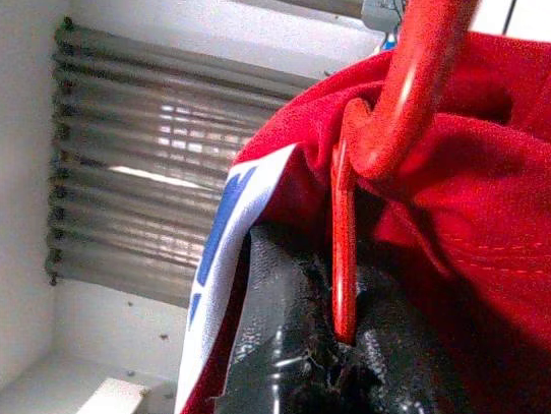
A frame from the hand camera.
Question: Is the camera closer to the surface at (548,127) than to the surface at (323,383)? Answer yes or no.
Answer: No

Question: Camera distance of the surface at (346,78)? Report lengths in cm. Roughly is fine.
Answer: 10

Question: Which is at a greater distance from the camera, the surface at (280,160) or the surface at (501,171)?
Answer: surface at (280,160)

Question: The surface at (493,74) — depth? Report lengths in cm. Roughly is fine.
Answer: 9

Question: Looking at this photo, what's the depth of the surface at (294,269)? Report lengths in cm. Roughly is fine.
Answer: 7

